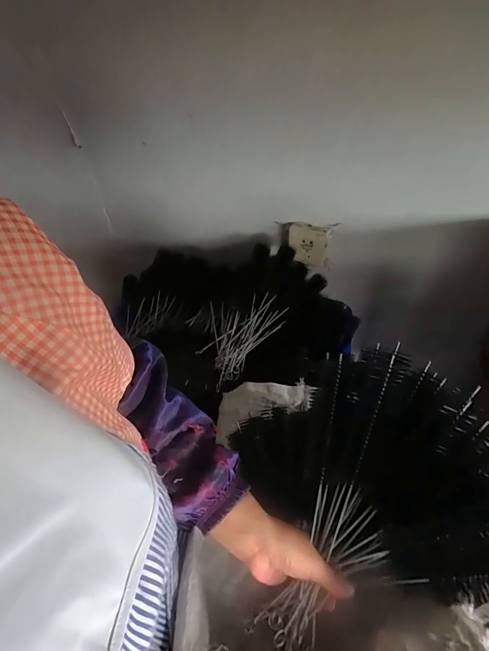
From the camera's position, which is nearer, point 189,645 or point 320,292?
point 189,645

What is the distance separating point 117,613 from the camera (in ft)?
0.580

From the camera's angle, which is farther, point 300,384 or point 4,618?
point 300,384

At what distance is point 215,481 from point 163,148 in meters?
0.728

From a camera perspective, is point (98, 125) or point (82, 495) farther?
point (98, 125)

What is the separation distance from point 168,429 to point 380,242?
0.615m

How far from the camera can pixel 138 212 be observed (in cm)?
94.0

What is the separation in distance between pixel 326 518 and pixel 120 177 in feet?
2.916

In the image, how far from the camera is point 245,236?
0.864 meters

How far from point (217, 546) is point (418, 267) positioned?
67.3cm

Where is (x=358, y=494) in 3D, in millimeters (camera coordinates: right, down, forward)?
(116, 172, 346)

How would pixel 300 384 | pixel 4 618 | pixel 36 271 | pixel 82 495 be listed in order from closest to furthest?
pixel 4 618 < pixel 82 495 < pixel 36 271 < pixel 300 384

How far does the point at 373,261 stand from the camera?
0.794 m

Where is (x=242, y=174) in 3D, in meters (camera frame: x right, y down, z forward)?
(-0.005, -0.320, 0.719)

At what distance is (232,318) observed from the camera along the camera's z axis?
27.51 inches

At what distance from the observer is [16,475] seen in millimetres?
138

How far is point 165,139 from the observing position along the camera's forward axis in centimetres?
75.1

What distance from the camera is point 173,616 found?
36.2cm

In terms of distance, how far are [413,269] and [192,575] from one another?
71.2 centimetres

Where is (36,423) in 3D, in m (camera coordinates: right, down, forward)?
(-0.087, 0.041, 0.143)

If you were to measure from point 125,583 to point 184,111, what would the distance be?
29.01 inches

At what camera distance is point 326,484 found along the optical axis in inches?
14.38

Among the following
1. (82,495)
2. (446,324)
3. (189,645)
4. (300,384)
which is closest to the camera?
(82,495)
